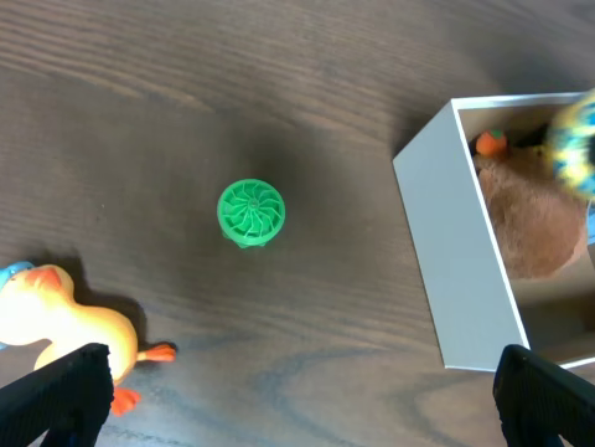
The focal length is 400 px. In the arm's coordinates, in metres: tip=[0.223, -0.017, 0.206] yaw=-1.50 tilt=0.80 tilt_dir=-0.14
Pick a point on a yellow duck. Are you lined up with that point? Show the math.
Yellow duck: pixel (26, 311)
Going straight down, the gripper lands at: (233, 358)
Gap right in the image ≈ -0.130 m
Gap up in the image ≈ 0.025 m
Image right, in the arm's axes = (cos(yaw), sin(yaw)) = (cos(-1.50), sin(-1.50)) = (0.071, -0.997)
Image up, in the arm's axes = (-sin(yaw), cos(yaw)) = (0.997, 0.071)
Move = gap right × image right + gap up × image up = -0.130 × (0.071, -0.997) + 0.025 × (0.997, 0.071) = (0.016, 0.131) m
Goal = tip + move = (0.223, -0.017) + (0.016, 0.131) = (0.239, 0.114) m
Distance to move = √(0.016² + 0.131²) = 0.132 m
Lined up (within 0.02 m)? 0.132 ≥ 0.02, so no
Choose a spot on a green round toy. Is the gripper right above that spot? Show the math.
Green round toy: pixel (252, 203)
Going straight down, the gripper lands at: (233, 358)
Gap right in the image ≈ 0.004 m
Gap up in the image ≈ 0.111 m
Image right, in the arm's axes = (cos(yaw), sin(yaw)) = (cos(-1.50), sin(-1.50)) = (0.071, -0.997)
Image up, in the arm's axes = (-sin(yaw), cos(yaw)) = (0.997, 0.071)
Move = gap right × image right + gap up × image up = 0.004 × (0.071, -0.997) + 0.111 × (0.997, 0.071) = (0.111, 0.004) m
Goal = tip + move = (0.223, -0.017) + (0.111, 0.004) = (0.334, -0.013) m
Distance to move = √(0.111² + 0.004²) = 0.111 m
Lined up (within 0.02 m)? 0.111 ≥ 0.02, so no
